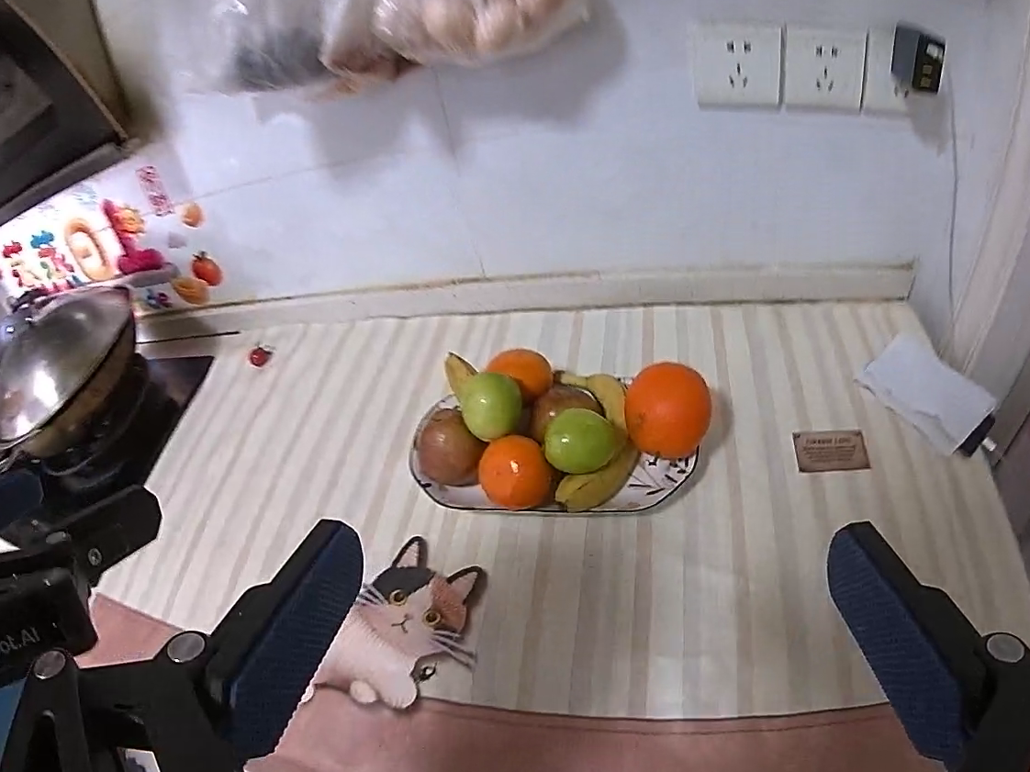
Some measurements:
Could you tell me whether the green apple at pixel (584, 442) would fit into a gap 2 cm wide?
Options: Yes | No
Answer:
No
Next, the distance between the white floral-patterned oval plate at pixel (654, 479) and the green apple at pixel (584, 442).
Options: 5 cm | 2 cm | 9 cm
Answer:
9 cm
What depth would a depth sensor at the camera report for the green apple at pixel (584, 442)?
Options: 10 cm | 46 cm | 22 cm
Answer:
46 cm
